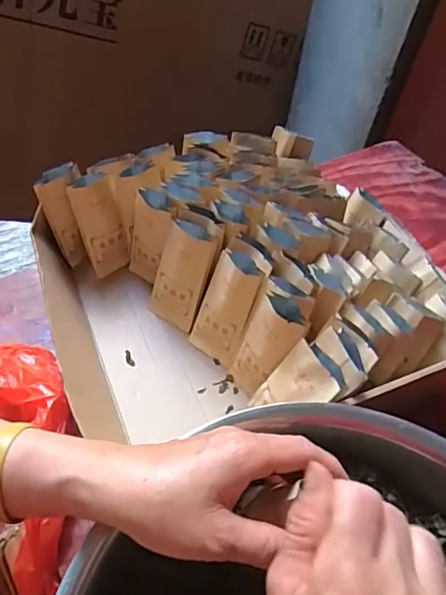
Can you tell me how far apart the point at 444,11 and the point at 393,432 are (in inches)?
25.52

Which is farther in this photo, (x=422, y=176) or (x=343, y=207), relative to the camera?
(x=422, y=176)

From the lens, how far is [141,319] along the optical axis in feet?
1.695

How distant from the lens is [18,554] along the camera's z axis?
375 mm

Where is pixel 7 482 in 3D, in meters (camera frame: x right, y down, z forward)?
(-0.126, 0.107, 0.291)

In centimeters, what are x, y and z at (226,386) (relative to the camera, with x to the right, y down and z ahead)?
(0.2, 8.4, 48.4)

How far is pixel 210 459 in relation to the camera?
286 millimetres

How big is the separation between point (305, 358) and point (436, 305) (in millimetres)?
137

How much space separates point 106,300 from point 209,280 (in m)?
0.126

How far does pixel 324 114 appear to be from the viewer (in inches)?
37.69

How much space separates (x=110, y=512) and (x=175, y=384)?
20.5 cm

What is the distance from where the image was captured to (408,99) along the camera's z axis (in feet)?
2.735

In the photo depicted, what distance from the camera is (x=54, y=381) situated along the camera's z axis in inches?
16.04

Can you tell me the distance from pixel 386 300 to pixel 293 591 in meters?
0.271

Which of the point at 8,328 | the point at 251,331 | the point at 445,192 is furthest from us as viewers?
the point at 445,192

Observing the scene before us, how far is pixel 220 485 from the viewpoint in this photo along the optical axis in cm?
27.7

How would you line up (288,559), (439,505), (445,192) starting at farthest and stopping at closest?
1. (445,192)
2. (439,505)
3. (288,559)

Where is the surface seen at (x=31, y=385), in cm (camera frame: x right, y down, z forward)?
(-15.2, 6.9, 39.3)

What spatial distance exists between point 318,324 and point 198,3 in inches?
30.44

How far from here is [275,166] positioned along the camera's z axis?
0.529m

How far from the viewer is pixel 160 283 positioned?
50.4cm

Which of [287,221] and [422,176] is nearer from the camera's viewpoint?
[287,221]
